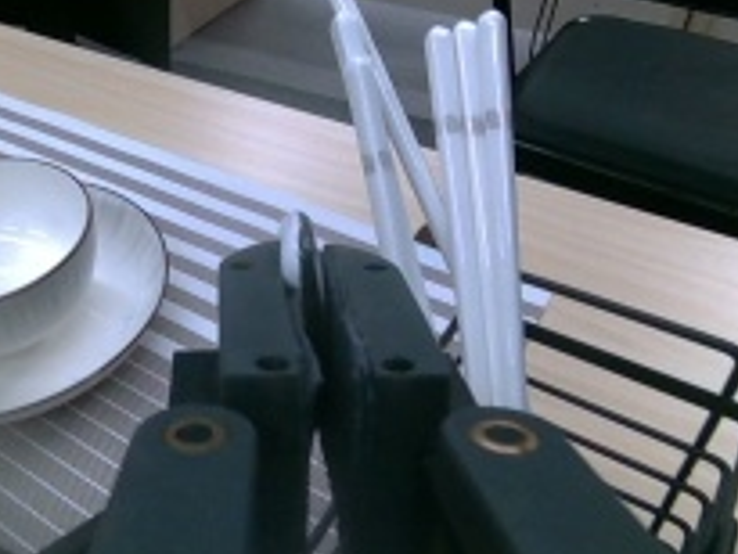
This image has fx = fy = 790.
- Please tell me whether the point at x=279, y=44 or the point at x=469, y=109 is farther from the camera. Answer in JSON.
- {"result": "point at x=279, y=44"}
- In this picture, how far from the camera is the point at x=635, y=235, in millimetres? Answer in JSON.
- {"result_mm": 490}
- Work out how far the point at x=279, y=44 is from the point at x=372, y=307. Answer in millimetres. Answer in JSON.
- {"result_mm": 2106}
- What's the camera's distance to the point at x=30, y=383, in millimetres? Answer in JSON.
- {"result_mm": 363}
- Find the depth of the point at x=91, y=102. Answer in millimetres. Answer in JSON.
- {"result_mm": 577}
